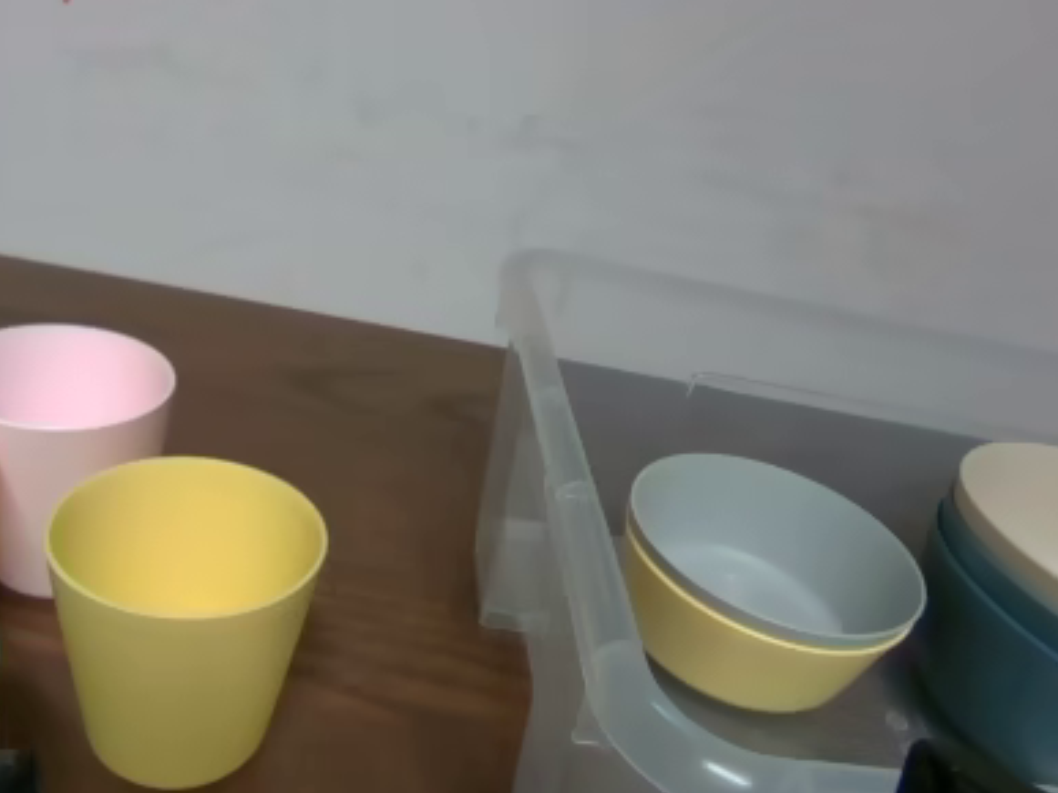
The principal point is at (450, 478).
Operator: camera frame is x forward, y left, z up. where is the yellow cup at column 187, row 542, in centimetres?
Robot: (29.2, 8.8, -2.1)
